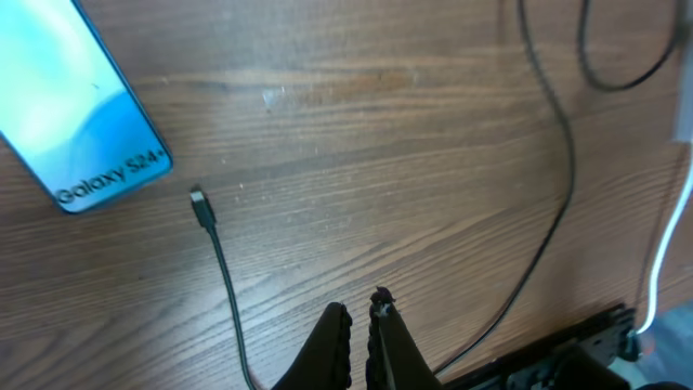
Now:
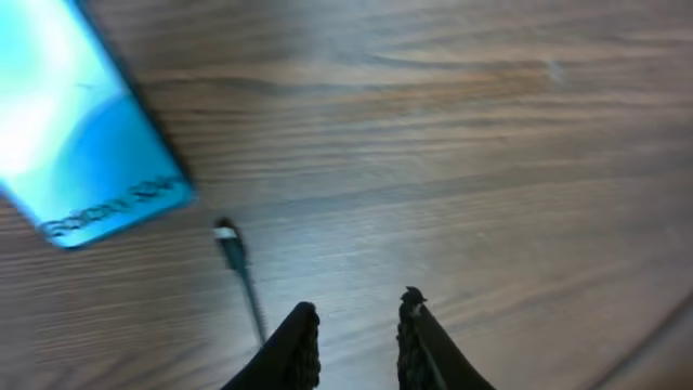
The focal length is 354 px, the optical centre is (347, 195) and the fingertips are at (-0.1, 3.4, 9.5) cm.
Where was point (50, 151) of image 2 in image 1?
[66, 135]
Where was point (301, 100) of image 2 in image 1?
[248, 95]
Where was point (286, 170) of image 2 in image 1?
[241, 146]
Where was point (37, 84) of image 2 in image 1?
[58, 84]
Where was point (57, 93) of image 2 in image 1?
[74, 91]
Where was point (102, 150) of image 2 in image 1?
[105, 133]
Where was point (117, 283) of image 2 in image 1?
[109, 247]
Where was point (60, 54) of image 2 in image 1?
[76, 62]
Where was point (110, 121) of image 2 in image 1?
[113, 112]
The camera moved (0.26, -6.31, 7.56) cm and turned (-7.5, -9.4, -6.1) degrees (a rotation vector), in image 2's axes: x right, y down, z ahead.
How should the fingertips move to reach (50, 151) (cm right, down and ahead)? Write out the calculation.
In image 1: (66, 135)
Lens distortion: small
With the camera's turn undone = (66, 135) rotated by (7.5, 9.4, 6.1) degrees = (152, 70)
Shift in x = 152 − 50 = 102 px
Pixels from centre = 152 − 347 = -195 px
Depth = (focal length × move right − pixels from centre × move ahead) / shift = (354 × 0.26 − (-195) × 7.56) / 102 = (92.04 − (-1474.2)) / 102 = 1566.24 / 102 = 15.4 cm
Right of the camera ≈ -13.2 cm
Down from the camera ≈ -2.0 cm
Offset = (right, down, depth) − fingertips = (-13.2, -2.0, 15.4) − (-0.1, 3.4, 9.5) = (-13.1, -5.4, 5.9) cm
Between the fingers? no
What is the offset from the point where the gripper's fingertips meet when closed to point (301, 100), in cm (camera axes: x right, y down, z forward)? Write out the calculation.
In image 1: (248, 95)
Lens distortion: small
With the camera's turn undone = (248, 95) rotated by (7.5, 9.4, 6.1) degrees = (319, 39)
Shift in y = 39 − 100 = -61 px
Pixels from centre = 39 − 195 = -156 px
Depth = (focal length × move down − pixels from centre × move ahead) / shift = (354 × (-6.31) − (-156) × 7.56) / (-61) = (-2233.74 − (-1179.36)) / (-61) = -1054.38 / (-61) = 17.3 cm
Right of the camera = (x − centre x) × depth / focal length = (301 − 347) × 17.3 / 354 = -2.2 cm
Down from the camera = (y − centre y) × depth / focal length = (100 − 195) × 17.3 / 354 = -4.6 cm
Offset = (right, down, depth) − fingertips = (-2.2, -4.6, 17.3) − (-0.1, 3.4, 9.5) = (-2.1, -8.0, 7.8) cm
Between the fingers? no
